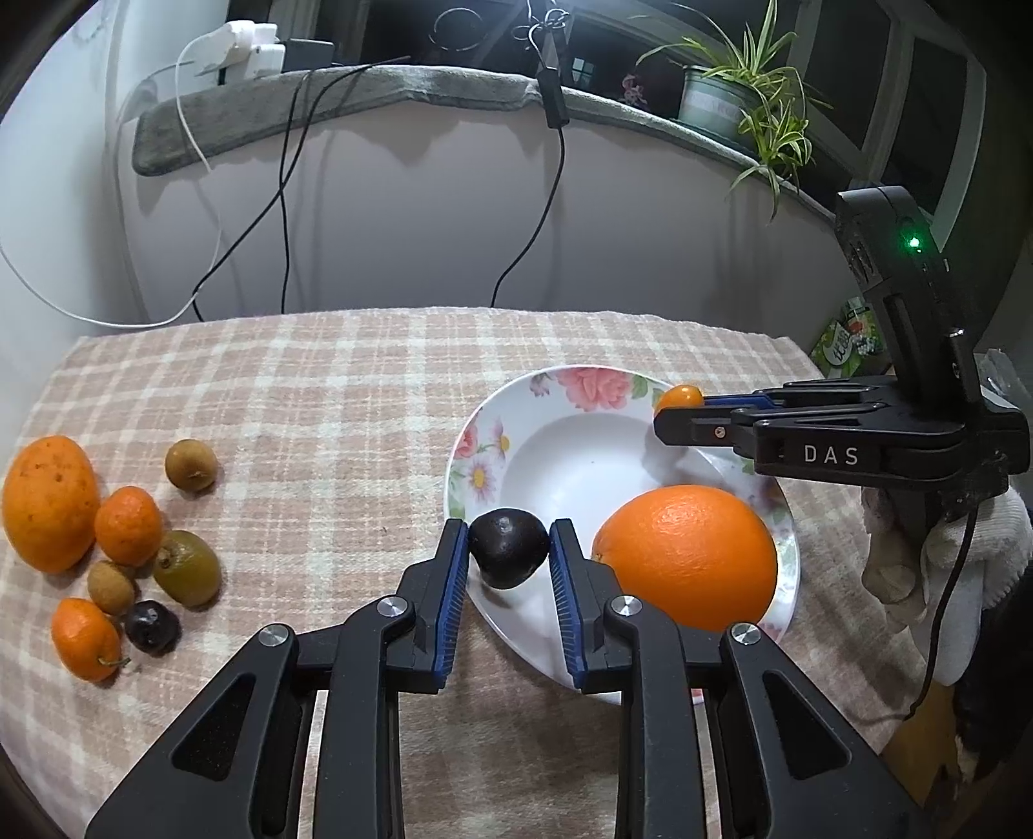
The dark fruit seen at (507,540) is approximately 0.9 inches in width.
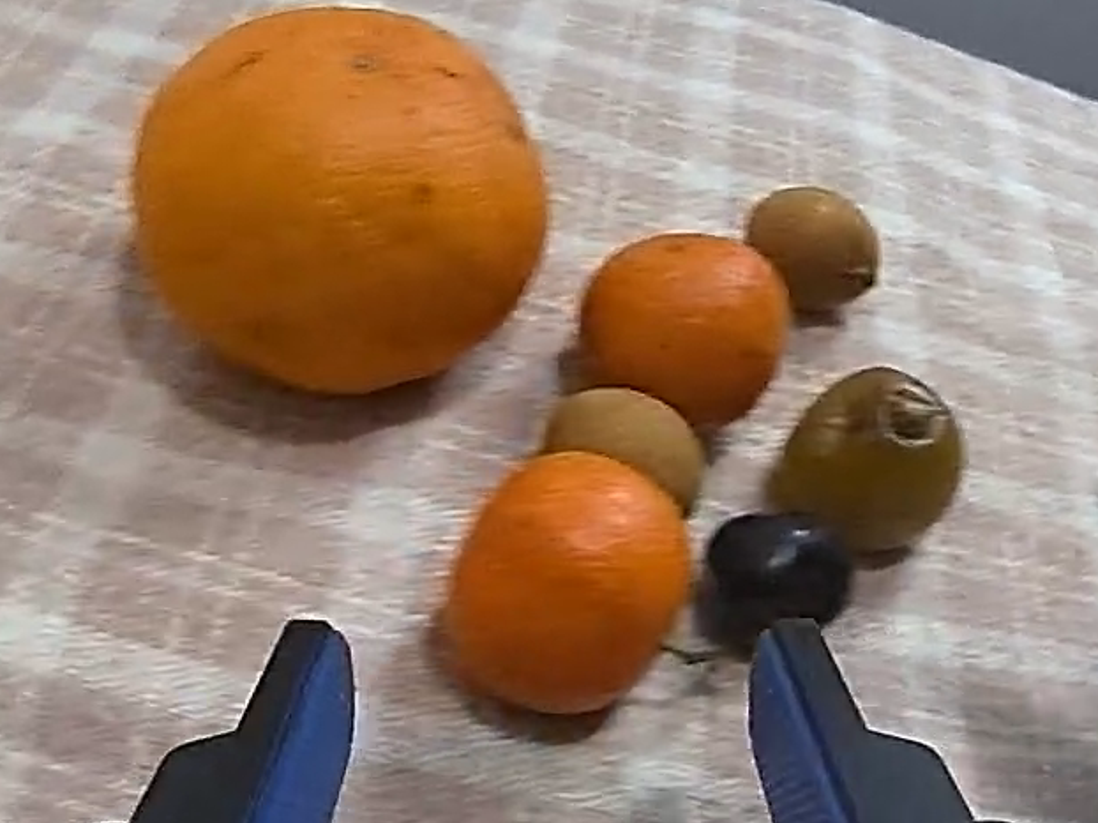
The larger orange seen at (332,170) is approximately 2.7 inches in width.
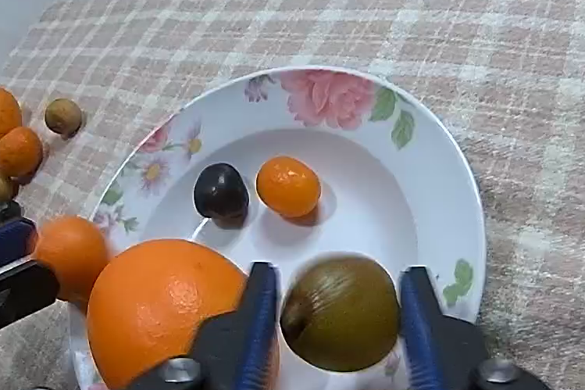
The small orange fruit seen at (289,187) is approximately 1.1 inches in width.
